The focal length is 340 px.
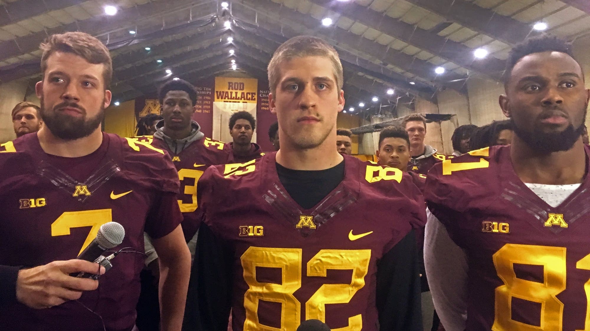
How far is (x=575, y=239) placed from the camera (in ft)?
4.65

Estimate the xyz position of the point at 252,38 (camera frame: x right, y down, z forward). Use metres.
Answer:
(-1.64, -4.91, 13.28)

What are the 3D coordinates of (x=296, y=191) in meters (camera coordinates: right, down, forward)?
(0.01, 0.12, 1.50)

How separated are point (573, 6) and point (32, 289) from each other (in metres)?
7.76

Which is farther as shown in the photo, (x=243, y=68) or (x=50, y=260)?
(x=243, y=68)

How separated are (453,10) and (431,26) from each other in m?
1.63

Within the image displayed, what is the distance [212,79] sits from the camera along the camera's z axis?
1681 cm

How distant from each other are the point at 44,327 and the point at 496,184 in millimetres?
2075

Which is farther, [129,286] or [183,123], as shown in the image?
[183,123]

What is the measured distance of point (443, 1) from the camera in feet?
23.0

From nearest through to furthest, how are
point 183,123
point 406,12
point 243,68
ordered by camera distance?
point 183,123 < point 406,12 < point 243,68

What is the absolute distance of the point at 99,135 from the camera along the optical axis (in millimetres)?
1730

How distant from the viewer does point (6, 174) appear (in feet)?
4.90

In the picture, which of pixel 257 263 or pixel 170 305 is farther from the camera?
pixel 170 305

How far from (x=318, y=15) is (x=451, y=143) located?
6026 mm

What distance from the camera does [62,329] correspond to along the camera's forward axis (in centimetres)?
147

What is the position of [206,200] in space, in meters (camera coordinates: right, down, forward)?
(-0.39, 0.15, 1.51)

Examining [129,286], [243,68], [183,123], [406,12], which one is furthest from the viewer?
[243,68]

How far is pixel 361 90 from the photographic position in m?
15.2

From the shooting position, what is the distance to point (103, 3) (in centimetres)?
827

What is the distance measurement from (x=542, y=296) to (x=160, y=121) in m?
3.55

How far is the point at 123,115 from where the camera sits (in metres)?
16.3

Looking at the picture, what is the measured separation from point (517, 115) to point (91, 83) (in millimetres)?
1997
